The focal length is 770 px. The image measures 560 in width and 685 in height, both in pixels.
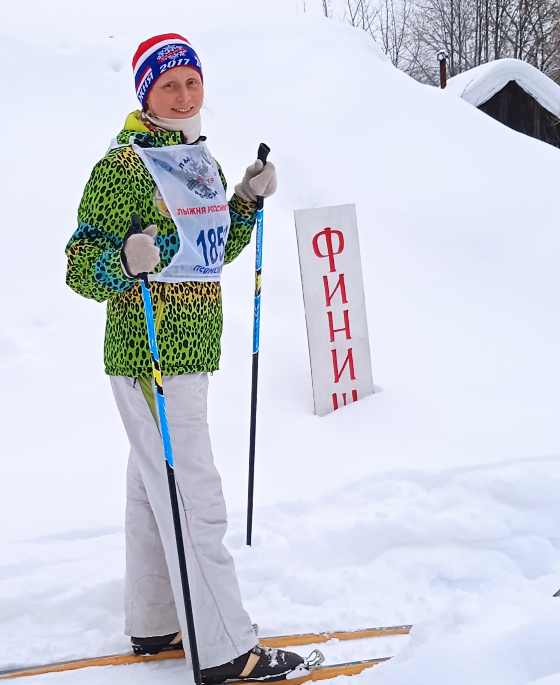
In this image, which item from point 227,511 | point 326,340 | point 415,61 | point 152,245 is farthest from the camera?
point 415,61

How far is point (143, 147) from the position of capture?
85.3 inches

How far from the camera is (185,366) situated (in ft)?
7.15

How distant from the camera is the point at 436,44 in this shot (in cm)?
2733

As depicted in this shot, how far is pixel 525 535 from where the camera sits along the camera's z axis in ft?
9.95

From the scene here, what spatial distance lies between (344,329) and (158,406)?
2222mm

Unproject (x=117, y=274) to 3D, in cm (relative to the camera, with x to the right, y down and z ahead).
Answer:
(-43, -18, 201)

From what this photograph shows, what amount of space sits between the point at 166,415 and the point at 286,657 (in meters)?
0.79

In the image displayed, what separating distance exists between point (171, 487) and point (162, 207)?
0.77 metres

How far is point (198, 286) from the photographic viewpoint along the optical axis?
2238 mm

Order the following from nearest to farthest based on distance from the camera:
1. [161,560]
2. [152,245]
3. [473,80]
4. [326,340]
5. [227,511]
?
1. [152,245]
2. [161,560]
3. [227,511]
4. [326,340]
5. [473,80]

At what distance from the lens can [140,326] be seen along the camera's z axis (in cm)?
215

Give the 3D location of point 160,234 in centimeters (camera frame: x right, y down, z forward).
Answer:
(-34, -30, 215)

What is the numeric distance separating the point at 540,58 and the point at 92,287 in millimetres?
28797

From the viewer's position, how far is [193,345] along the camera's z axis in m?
2.20

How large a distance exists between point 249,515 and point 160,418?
38.0 inches

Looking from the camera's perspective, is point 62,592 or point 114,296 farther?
point 62,592

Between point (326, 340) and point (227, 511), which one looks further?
point (326, 340)

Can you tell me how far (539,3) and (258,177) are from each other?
28.5 metres

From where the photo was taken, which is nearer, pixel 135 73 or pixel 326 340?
pixel 135 73

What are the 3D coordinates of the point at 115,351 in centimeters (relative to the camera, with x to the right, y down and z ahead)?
(-47, 3, 219)

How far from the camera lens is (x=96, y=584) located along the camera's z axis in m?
2.74

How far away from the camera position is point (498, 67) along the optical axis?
1358cm
